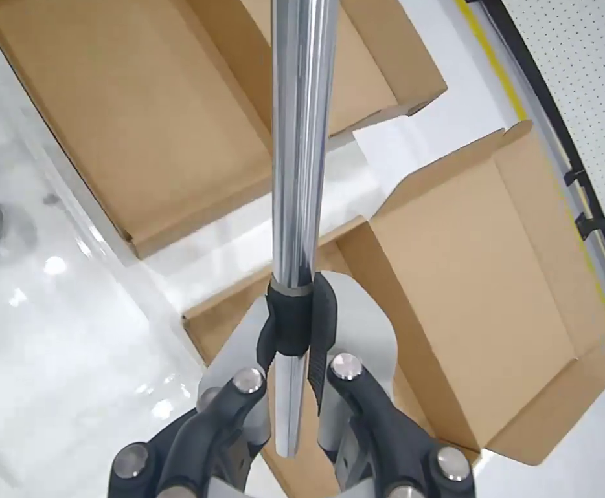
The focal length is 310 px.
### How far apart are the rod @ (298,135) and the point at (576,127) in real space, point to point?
208.7 cm

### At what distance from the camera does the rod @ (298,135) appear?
8.9 cm or so.

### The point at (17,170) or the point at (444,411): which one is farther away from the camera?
The point at (444,411), I'd say.

